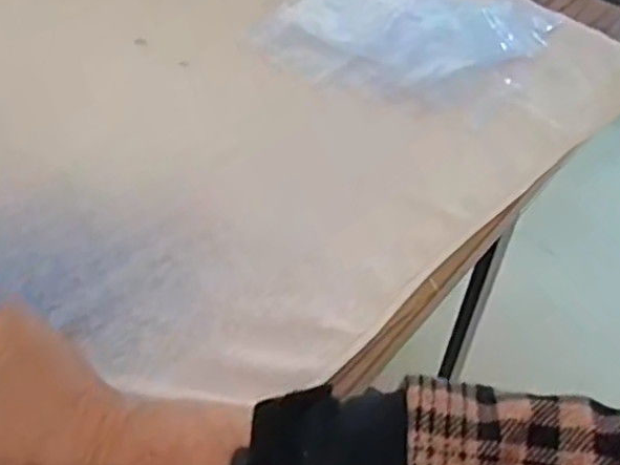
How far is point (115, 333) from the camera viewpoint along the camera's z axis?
455 mm

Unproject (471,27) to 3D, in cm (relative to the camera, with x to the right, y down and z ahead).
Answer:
(16.0, -20.2, 70.6)

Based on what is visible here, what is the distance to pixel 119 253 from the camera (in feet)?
1.643

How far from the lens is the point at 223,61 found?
67.6 centimetres

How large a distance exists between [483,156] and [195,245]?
0.794ft

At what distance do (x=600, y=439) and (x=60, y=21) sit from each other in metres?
0.592

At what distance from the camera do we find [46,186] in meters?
0.546

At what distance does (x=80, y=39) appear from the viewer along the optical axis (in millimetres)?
666

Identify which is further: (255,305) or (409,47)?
(409,47)

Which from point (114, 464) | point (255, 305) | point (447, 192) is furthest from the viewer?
point (447, 192)

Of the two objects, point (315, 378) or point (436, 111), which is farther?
point (436, 111)

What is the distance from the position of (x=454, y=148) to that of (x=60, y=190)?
30.9 cm

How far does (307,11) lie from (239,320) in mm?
378

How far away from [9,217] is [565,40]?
0.544 m

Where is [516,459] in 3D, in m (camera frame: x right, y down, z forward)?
(0.082, 0.090, 0.291)

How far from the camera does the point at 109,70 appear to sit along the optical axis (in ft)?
2.117

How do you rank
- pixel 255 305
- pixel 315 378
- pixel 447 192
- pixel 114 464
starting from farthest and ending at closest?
pixel 447 192
pixel 255 305
pixel 315 378
pixel 114 464

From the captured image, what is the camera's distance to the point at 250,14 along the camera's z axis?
2.425 feet

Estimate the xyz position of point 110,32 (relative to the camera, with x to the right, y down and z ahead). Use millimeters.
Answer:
(-187, -188, 677)

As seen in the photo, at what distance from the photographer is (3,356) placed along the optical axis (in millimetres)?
309

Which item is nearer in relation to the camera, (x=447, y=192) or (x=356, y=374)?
(x=356, y=374)

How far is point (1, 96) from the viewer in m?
0.611

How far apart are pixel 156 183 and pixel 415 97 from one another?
9.23 inches
